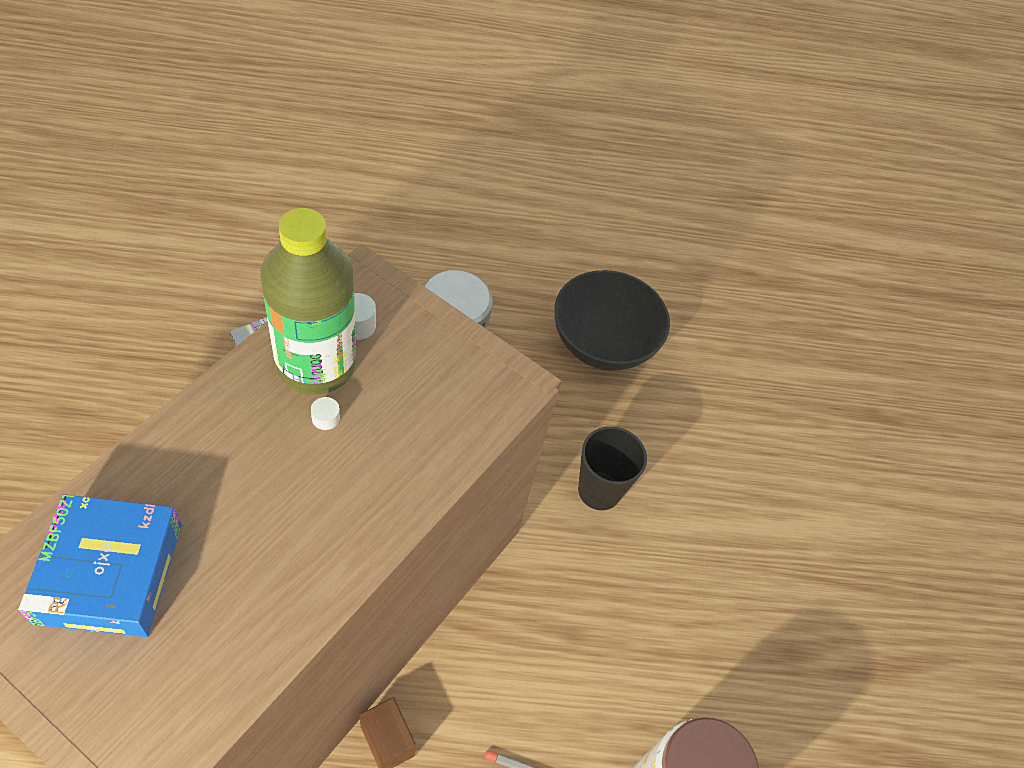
How far back from the lens is the cap at (325, 413)? No need to be exact. Don't use digits. -> seventy centimetres
How far do you reckon the bowl at (611, 319) is from the box at (102, 566)? No need to be exact. Don't use digits. -> sixty-nine centimetres
Estimate the real-world distance between the spot at (625, 549) and the spot at (601, 350). No need to be exact. Don't use digits. -> twenty-five centimetres
I want to know how far the cap at (325, 413) is from the spot at (550, 428). No need to be exact. Don't use digits. -> thirty-nine centimetres
how far is it the spot at (185, 372) to the cup at (611, 464)
No need to be exact. Don't use digits. -> forty-eight centimetres
If I drew a straight line from the spot at (227, 662) to the spot at (951, 763), how long would it be? No need to be exact. Don't use digits. -> sixty-nine centimetres
Would you say the spot at (601, 350) lies more than 200 centimetres from where the camera is? -> no
